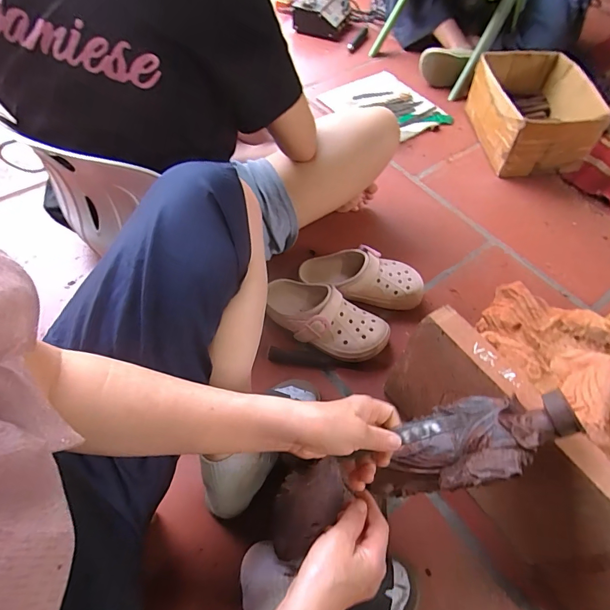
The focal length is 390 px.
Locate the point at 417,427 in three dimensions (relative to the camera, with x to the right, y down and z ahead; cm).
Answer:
(11.7, 12.8, 39.6)

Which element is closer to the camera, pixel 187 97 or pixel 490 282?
pixel 187 97

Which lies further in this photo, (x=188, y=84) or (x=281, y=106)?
(x=281, y=106)

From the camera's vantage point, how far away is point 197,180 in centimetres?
39.0

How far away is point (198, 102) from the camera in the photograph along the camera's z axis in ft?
1.675

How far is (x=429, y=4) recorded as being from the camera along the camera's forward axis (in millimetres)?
1259

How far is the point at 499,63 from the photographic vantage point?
1.056 m

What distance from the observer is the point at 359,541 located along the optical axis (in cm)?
36.4

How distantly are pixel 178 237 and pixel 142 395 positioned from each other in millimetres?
148

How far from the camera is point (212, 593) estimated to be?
512 mm

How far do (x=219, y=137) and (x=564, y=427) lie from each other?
0.545 meters

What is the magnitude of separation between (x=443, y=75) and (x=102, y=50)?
110.3 cm

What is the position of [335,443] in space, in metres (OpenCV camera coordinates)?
(0.029, 0.128, 0.354)

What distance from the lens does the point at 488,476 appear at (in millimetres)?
362

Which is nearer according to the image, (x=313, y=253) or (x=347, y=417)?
(x=347, y=417)

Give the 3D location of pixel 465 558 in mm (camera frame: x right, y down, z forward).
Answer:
(232, 367, 538)

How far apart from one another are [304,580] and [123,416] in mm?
203

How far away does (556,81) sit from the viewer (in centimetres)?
107.8

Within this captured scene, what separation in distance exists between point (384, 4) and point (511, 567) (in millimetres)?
1782

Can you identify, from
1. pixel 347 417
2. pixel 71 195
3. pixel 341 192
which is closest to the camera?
pixel 347 417

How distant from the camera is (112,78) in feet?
1.588

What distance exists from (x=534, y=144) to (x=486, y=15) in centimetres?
53.7

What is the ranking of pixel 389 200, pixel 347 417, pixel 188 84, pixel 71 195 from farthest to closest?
1. pixel 389 200
2. pixel 71 195
3. pixel 188 84
4. pixel 347 417
